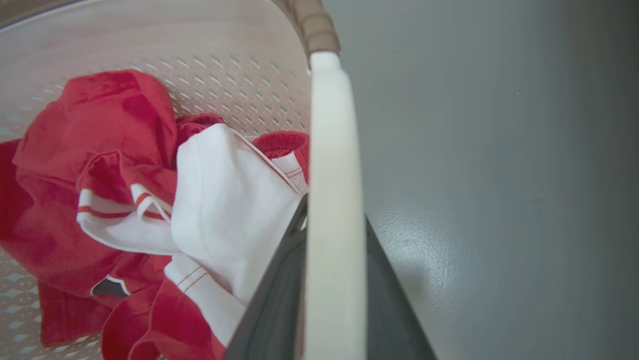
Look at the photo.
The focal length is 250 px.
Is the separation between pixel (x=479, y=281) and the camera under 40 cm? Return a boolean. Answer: true
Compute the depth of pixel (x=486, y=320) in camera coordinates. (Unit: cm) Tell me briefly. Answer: The estimated depth of pixel (x=486, y=320) from the camera is 17.1 cm.
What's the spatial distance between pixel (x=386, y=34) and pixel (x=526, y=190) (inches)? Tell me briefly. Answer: The straight-line distance between pixel (x=386, y=34) and pixel (x=526, y=190) is 7.4 in.
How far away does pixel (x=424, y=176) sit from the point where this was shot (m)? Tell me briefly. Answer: In this image, the depth of pixel (x=424, y=176) is roughly 0.201 m.
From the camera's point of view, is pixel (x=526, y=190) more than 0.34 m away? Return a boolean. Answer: false
